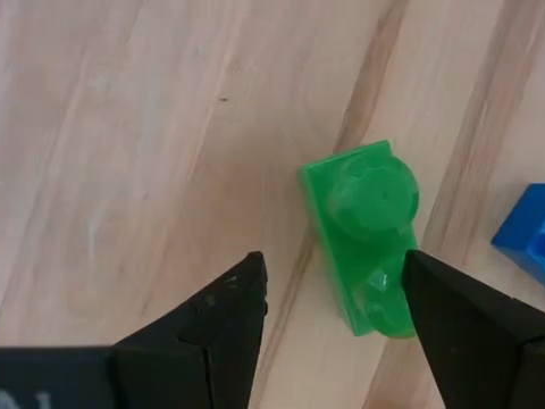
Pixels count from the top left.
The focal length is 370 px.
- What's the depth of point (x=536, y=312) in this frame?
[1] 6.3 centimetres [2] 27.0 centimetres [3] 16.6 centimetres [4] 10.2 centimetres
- 1
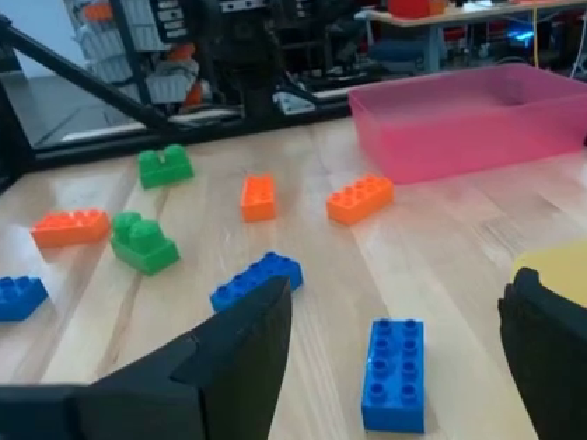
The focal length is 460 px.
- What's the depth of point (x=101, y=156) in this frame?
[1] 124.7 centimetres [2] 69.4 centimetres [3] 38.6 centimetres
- 2
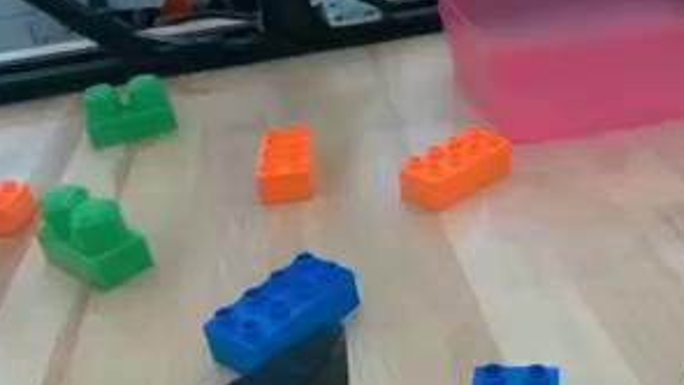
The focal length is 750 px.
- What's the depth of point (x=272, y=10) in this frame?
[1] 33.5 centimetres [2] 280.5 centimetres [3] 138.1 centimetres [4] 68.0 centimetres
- 4
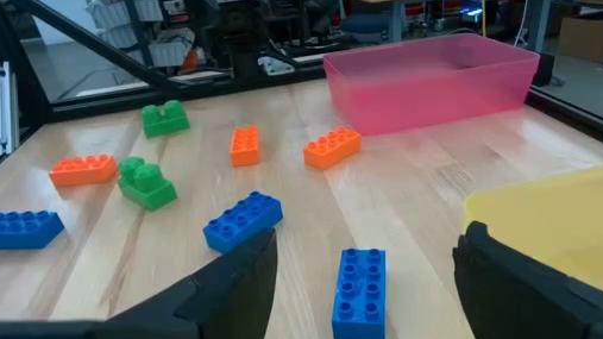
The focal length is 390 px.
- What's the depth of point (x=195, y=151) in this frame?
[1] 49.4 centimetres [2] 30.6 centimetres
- 1
